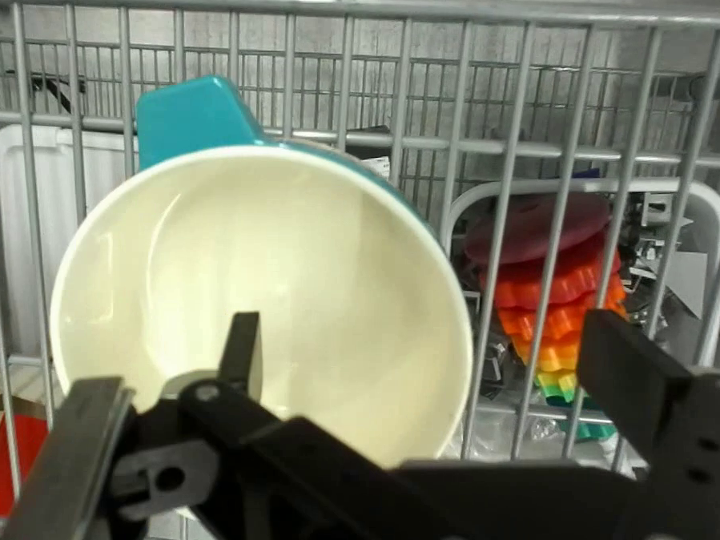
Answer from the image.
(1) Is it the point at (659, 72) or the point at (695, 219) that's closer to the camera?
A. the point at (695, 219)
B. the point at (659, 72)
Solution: A
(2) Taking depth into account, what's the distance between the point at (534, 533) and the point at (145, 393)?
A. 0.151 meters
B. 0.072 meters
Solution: A
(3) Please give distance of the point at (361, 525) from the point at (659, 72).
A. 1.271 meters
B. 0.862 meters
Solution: B
